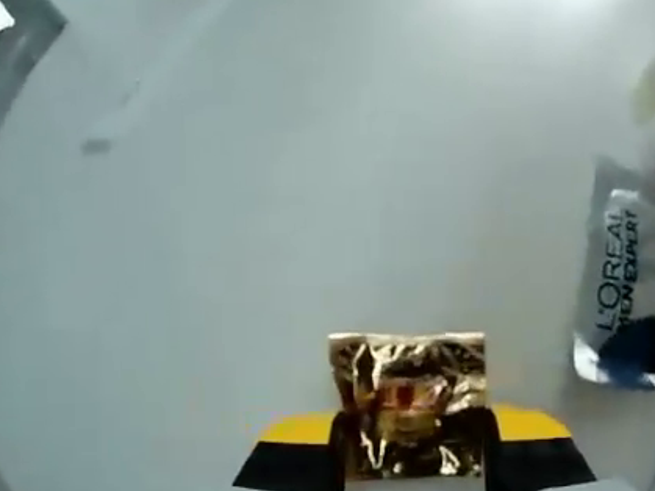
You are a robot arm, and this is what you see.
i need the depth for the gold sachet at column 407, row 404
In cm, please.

11.3 cm

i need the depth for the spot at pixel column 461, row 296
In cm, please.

12.7 cm

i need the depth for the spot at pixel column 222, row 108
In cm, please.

18.3 cm

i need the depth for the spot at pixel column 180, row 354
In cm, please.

14.8 cm

